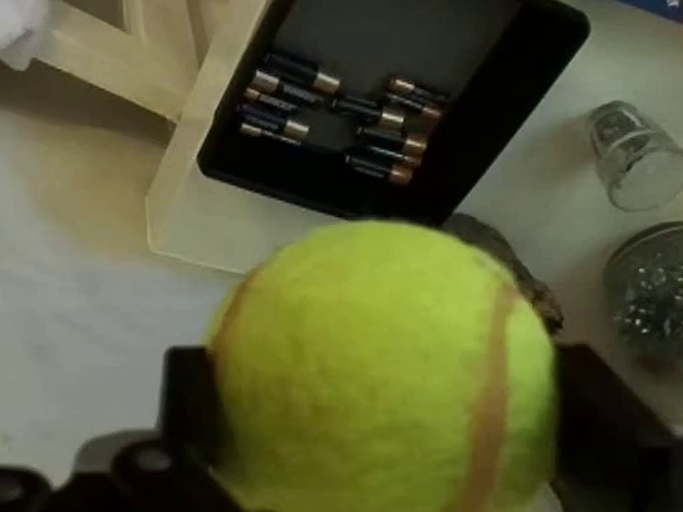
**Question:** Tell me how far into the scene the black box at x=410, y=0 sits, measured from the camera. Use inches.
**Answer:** 21.7

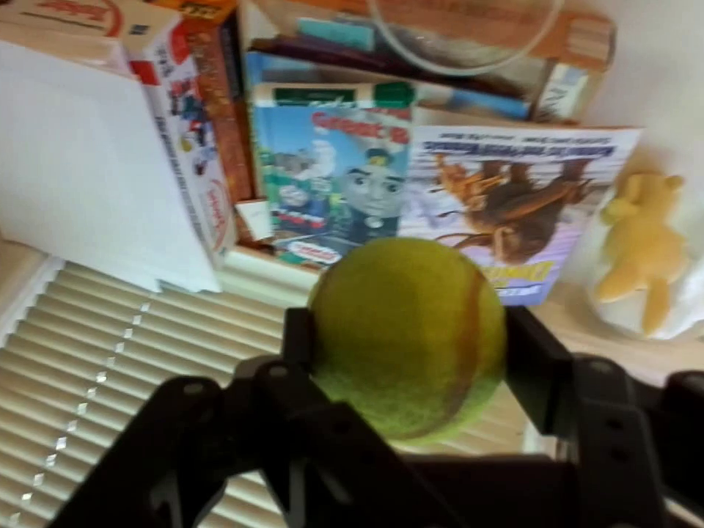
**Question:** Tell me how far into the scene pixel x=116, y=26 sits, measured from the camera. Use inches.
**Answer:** 14.9

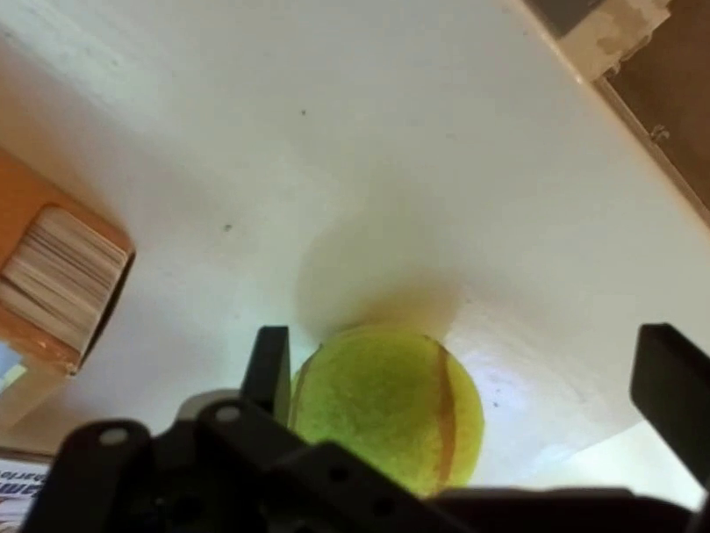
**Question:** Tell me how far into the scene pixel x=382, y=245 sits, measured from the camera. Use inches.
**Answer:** 7.9

